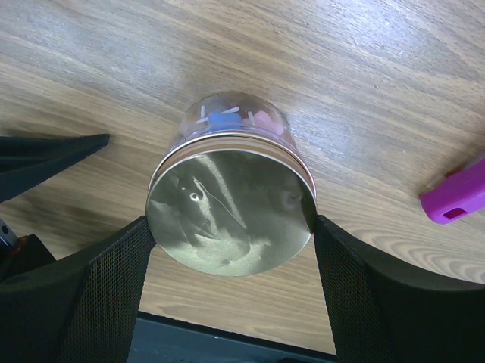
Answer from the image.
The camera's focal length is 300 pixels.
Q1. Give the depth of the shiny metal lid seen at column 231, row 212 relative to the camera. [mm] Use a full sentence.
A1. From where the picture was taken, the shiny metal lid seen at column 231, row 212 is about 135 mm away.

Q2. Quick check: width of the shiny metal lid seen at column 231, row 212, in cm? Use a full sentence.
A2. The estimated width of the shiny metal lid seen at column 231, row 212 is 7.6 cm.

